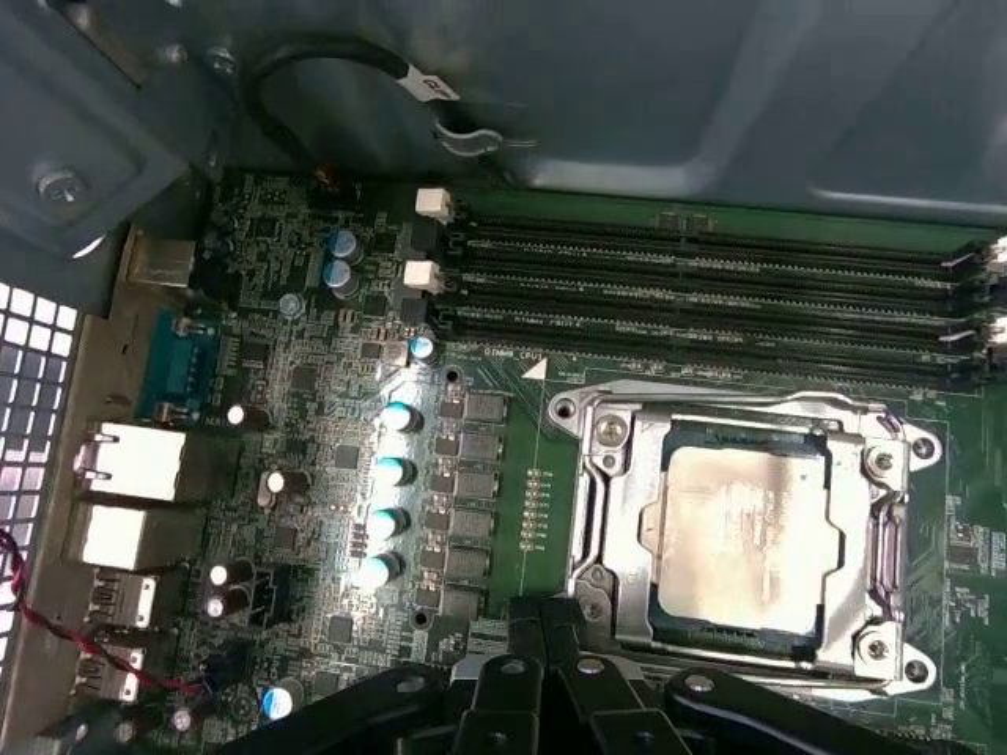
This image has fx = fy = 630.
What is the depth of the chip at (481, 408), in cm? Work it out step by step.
True span ~ 1.1 cm
Endpoints: (464, 408), (505, 408)
Span in the image = 505 - 464 = 41 px
Distance = focal length * true span / span in the image = 630 * 1.1 / 41 = 16.9 cm
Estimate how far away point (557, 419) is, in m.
0.17
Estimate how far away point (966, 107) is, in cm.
12.8
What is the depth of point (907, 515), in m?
0.16
